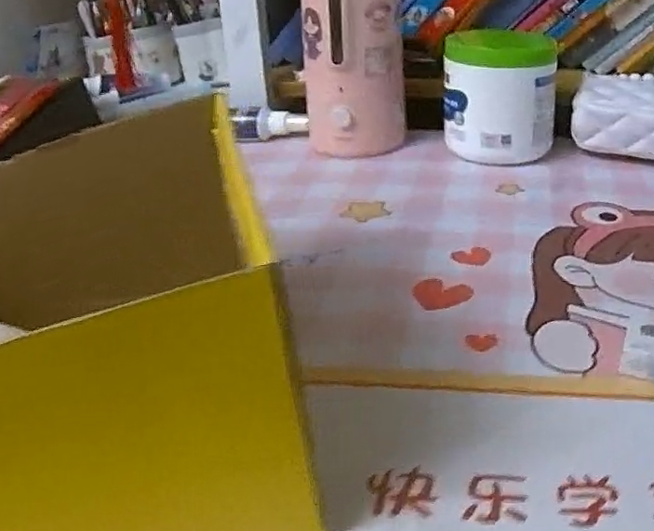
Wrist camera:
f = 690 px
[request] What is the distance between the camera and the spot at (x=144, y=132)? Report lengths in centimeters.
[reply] Around 37.7 cm
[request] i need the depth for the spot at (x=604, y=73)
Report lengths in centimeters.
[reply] Around 65.6 cm
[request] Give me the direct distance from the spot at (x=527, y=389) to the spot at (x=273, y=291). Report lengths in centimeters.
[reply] Around 16.9 cm
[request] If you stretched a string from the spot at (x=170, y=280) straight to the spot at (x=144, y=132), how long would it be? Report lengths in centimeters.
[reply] Around 9.4 cm
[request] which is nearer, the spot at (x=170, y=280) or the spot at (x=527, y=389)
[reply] The spot at (x=527, y=389)
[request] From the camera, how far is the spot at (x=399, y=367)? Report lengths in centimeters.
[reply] Around 34.1 cm
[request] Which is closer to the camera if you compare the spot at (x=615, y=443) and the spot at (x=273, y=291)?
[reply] The spot at (x=273, y=291)
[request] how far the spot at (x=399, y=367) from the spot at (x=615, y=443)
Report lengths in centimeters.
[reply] Around 11.3 cm
